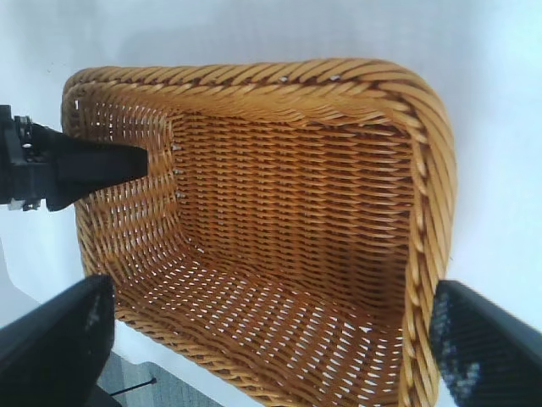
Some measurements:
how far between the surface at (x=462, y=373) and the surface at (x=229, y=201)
About 25.3 cm.
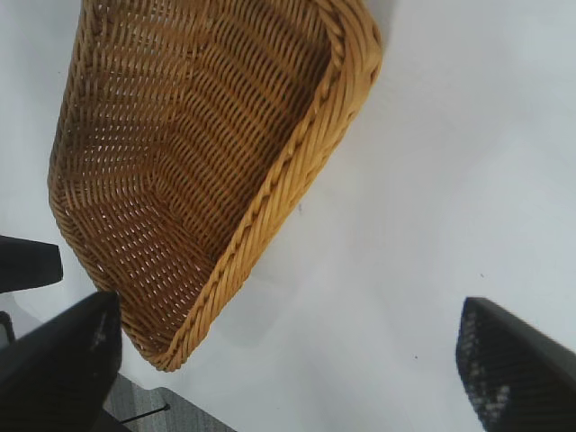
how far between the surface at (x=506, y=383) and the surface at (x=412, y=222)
About 17.4 cm.
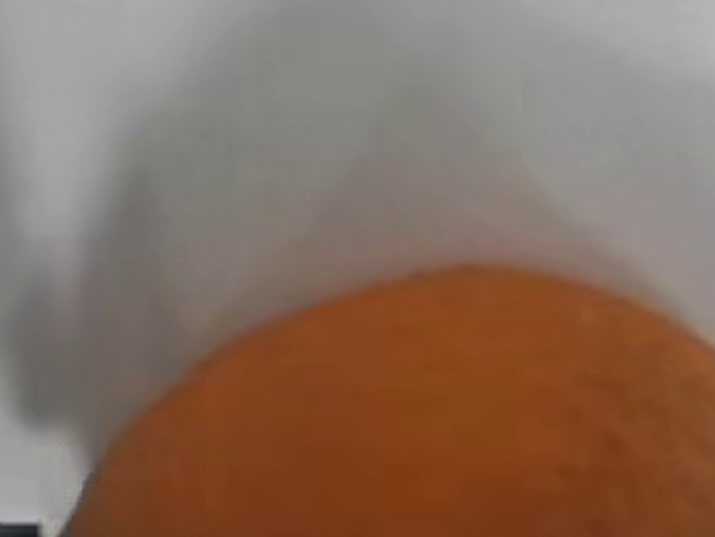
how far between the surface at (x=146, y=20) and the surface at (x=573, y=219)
About 4.8 cm.
